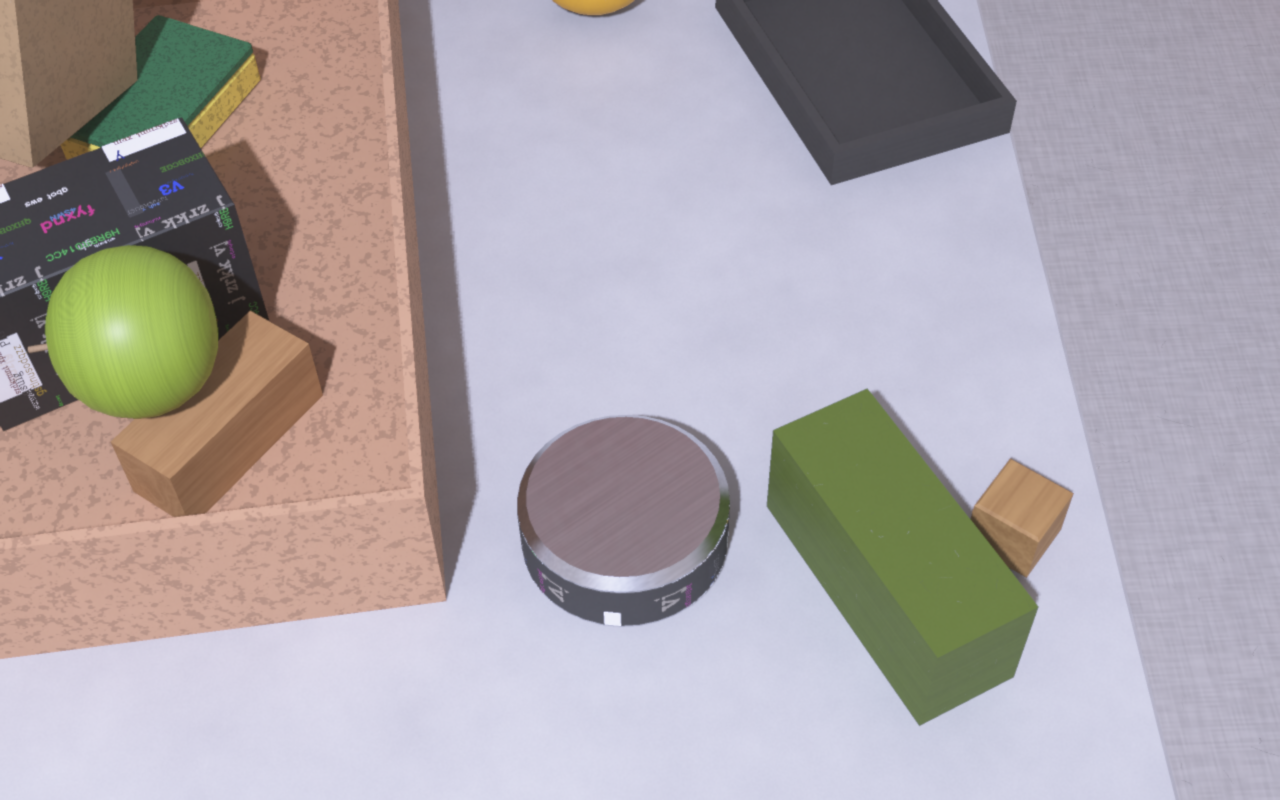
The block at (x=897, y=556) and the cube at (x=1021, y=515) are 69 millimetres apart.
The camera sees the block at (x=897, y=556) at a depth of 603 millimetres.
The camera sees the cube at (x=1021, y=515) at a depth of 643 millimetres.
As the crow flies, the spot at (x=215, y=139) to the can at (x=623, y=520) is 329 millimetres.
